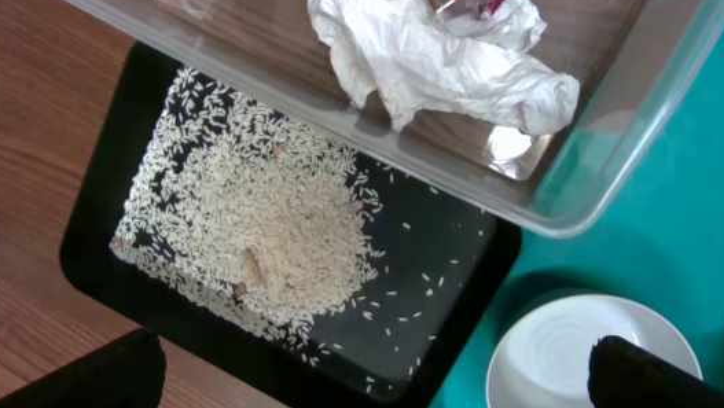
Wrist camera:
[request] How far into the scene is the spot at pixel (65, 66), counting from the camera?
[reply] 33.7 cm
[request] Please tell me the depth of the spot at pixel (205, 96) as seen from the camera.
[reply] 31.9 cm
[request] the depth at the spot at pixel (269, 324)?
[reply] 34.1 cm
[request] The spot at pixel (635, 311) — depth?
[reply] 26.7 cm
